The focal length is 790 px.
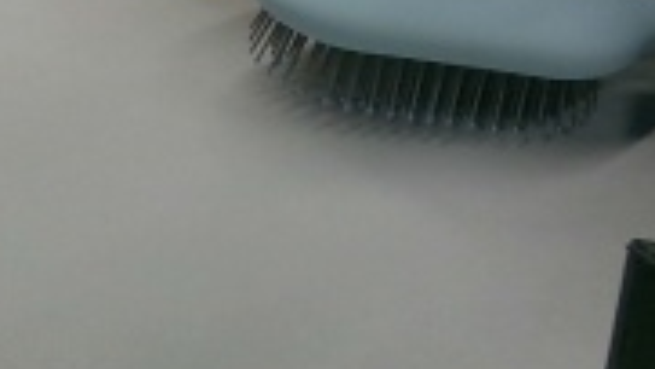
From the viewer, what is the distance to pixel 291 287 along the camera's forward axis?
20.0cm

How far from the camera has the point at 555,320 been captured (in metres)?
0.203

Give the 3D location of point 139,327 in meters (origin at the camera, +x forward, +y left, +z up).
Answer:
(0.184, 0.045, -0.034)

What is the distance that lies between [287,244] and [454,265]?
4.3cm

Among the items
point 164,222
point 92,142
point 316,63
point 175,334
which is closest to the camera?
point 175,334

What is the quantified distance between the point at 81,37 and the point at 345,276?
0.147 meters

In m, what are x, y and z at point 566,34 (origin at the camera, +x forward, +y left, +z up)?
(0.238, -0.065, 0.042)

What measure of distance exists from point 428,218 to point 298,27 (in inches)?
2.68

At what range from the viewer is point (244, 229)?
215mm

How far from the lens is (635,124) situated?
274 mm

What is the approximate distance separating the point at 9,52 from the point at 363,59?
0.127 meters

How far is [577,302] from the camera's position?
0.208m

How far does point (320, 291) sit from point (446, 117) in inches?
3.29

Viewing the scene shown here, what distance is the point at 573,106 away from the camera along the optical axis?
0.268 m

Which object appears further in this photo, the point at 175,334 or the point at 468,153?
the point at 468,153

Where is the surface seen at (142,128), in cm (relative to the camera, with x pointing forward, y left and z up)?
(24.5, 5.9, 1.8)

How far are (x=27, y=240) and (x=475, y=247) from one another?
4.74 inches

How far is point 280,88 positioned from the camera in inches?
10.64

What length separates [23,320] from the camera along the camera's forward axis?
0.594 ft

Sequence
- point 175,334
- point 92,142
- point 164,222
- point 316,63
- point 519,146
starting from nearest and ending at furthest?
point 175,334 → point 164,222 → point 92,142 → point 519,146 → point 316,63

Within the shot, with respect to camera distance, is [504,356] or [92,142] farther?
[92,142]

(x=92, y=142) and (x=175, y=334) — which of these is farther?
(x=92, y=142)

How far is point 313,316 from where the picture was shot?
0.194 meters
